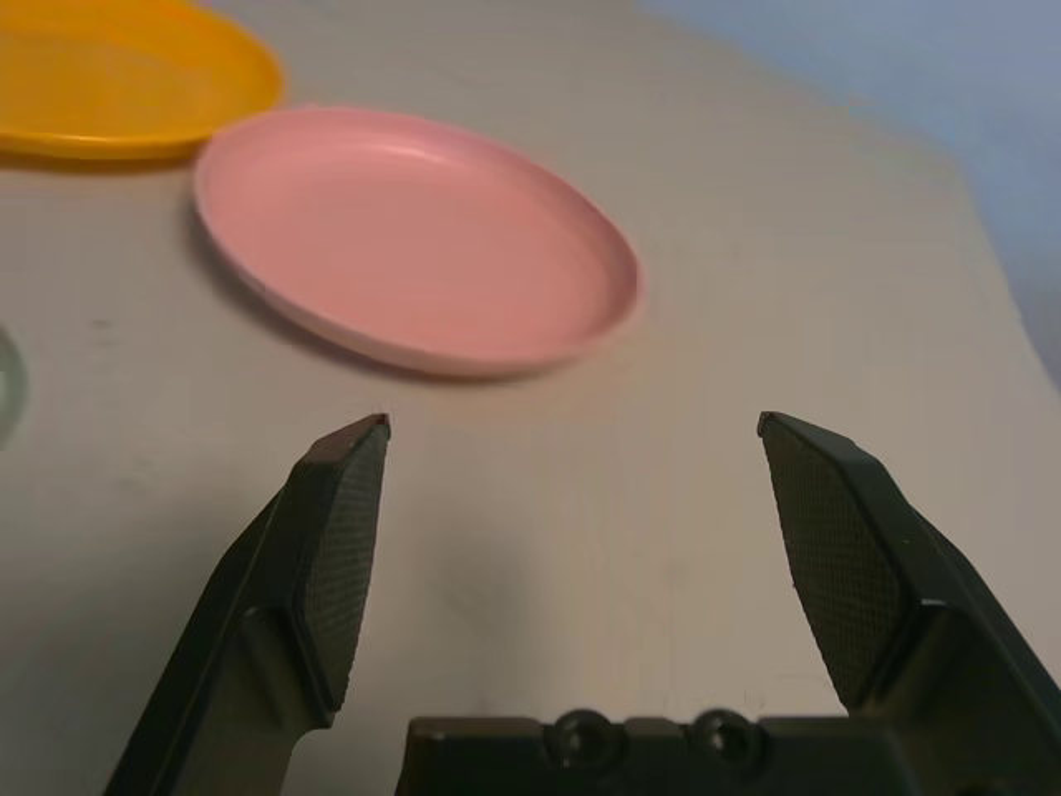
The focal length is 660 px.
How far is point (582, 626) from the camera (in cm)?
20.0
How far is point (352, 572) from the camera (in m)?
0.10
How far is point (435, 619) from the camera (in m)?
0.19
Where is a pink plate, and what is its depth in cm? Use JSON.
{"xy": [415, 242], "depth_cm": 30.6}
